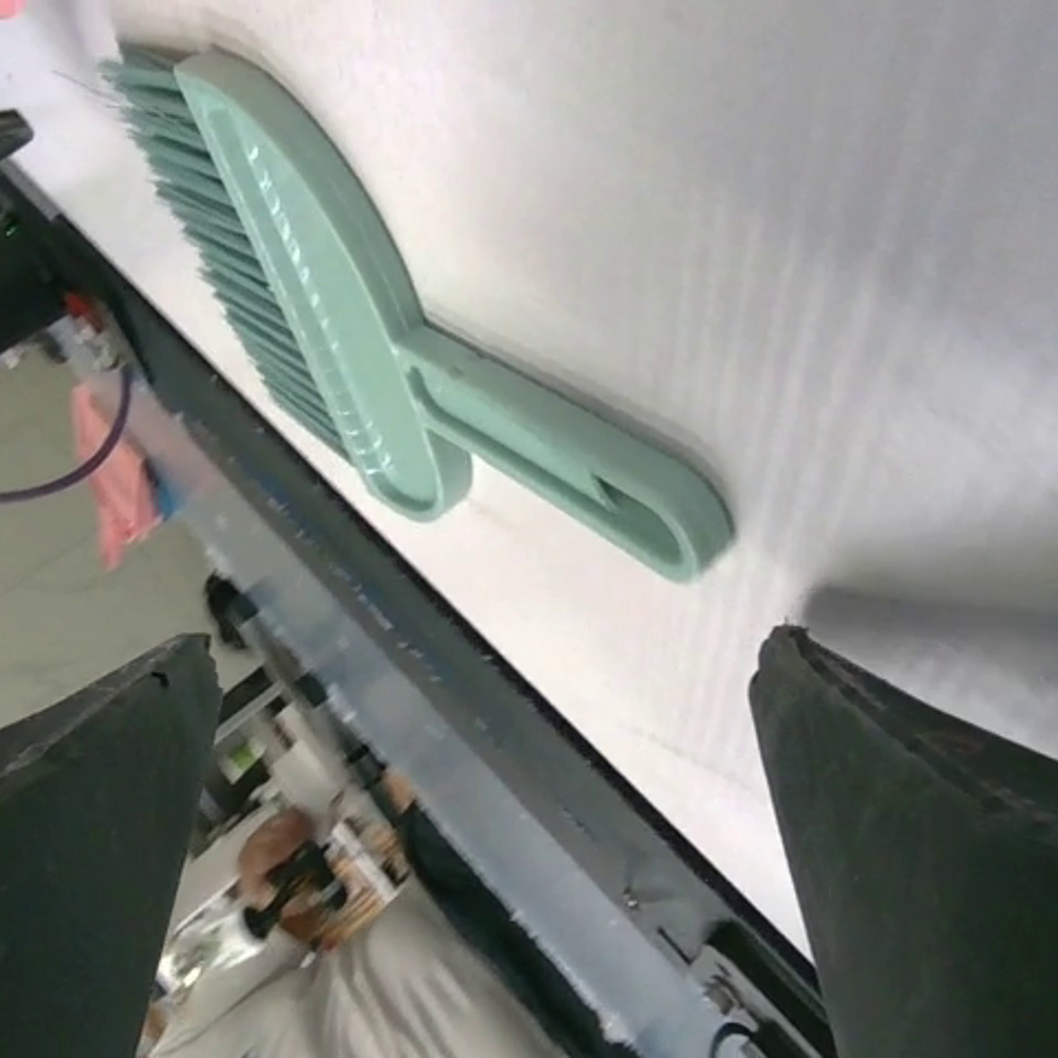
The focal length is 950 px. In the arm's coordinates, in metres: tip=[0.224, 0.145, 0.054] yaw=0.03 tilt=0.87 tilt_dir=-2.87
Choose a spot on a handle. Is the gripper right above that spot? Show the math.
Handle: at (567, 452)
Where the gripper would land: (645, 523)
Error right in the picture ≈ -0.020 m
Error up in the picture ≈ -0.001 m
Picture right, in the arm's axes = (cos(yaw), sin(yaw)) = (cos(0.03), sin(0.03)) = (1.000, 0.030)
Picture up, in the arm's axes = (-sin(yaw), cos(yaw)) = (-0.030, 1.000)
Move = error right × picture right + error up × picture up = -0.020 × (1.000, 0.030) + (-0.001) × (-0.030, 1.000) = (-0.020, -0.002) m
New position = tip + move = (0.224, 0.145) + (-0.020, -0.002) = (0.204, 0.143) m
Length of the move = √((-0.020)² + (-0.002)²) = 0.02010 m
Lined up (within 0.02 m)? 0.02010 ≥ 0.02, so no
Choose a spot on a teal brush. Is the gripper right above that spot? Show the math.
Teal brush: at (406, 397)
Where the gripper would land: (645, 523)
Error right in the picture ≈ -0.072 m
Error up in the picture ≈ -0.039 m, ignoring height (the point only appears above the landing spot because of the viewpoint)
Picture right, in the arm's axes = (cos(yaw), sin(yaw)) = (cos(0.03), sin(0.03)) = (1.000, 0.030)
Picture up, in the arm's axes = (-sin(yaw), cos(yaw)) = (-0.030, 1.000)
Move = error right × picture right + error up × picture up = -0.072 × (1.000, 0.030) + (-0.039) × (-0.030, 1.000) = (-0.071, -0.041) m
New position = tip + move = (0.224, 0.145) + (-0.071, -0.041) = (0.153, 0.104) m
Length of the move = √((-0.071)² + (-0.041)²) = 0.082 m
Lined up (within 0.02 m)? 0.082 ≥ 0.02, so no
